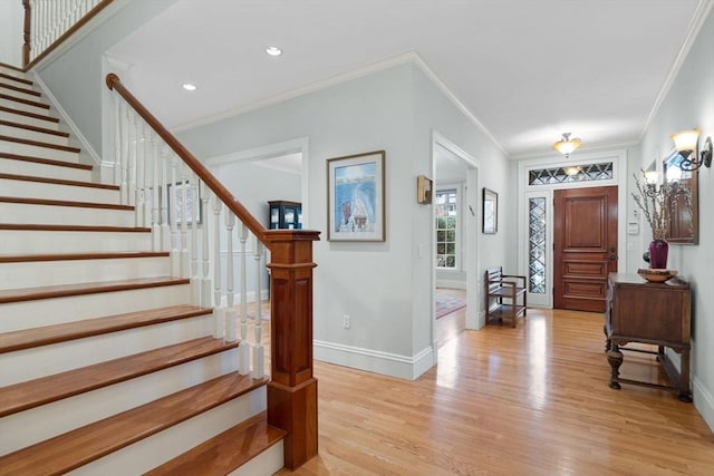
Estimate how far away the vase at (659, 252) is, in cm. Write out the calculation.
Edges: (659, 239), (657, 268)
True span ≈ 23.8 cm
Apparent span = sqrt((659 - 657)^2 + (268 - 239)^2) = 29 px
Focal length ≈ 360 px
Distance from the camera = focal length * true span / apparent span = 360 * 23.8 / 29 = 295.4 cm
